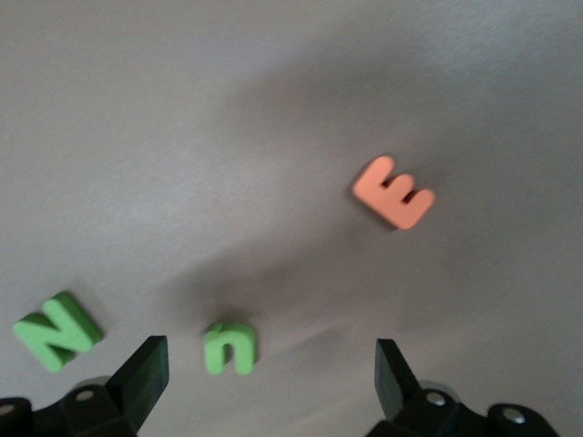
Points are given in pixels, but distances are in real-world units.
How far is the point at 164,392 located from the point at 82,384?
0.080 meters

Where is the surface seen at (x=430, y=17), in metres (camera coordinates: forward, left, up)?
(0.145, -0.056, 0.085)

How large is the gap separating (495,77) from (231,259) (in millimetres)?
142

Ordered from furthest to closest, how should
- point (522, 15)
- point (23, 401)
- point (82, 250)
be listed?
point (82, 250) → point (522, 15) → point (23, 401)

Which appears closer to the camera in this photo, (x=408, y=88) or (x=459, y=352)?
(x=408, y=88)

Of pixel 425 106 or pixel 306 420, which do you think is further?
pixel 306 420

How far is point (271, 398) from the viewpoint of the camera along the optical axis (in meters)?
0.184

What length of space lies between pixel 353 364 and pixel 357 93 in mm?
131

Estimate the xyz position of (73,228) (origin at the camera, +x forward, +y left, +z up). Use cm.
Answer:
(16.7, 10.5, -0.3)

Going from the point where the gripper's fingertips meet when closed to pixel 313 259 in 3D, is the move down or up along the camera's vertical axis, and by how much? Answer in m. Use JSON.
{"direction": "up", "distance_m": 0.045}

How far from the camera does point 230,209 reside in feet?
0.537

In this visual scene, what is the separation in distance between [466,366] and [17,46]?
25.6cm

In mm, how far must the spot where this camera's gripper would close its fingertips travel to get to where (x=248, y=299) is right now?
29

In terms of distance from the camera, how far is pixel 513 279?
0.168 m

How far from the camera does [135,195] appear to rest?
0.535 ft

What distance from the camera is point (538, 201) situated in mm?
160

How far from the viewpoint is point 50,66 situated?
15.2 centimetres

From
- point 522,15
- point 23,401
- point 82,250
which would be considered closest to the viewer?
point 23,401

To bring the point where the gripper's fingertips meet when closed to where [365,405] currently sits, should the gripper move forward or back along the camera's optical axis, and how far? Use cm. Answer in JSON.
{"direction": "forward", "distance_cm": 2.0}

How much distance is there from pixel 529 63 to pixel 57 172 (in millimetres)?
214

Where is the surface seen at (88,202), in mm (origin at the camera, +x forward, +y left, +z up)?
(164, 96, 9)

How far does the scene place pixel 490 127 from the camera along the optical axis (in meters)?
0.153

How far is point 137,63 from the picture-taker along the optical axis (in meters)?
0.151

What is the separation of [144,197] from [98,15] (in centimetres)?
7.8

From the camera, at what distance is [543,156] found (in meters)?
0.155

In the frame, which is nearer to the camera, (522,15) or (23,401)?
(23,401)

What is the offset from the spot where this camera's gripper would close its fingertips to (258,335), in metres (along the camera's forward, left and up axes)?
(0.012, 0.008, 0.006)
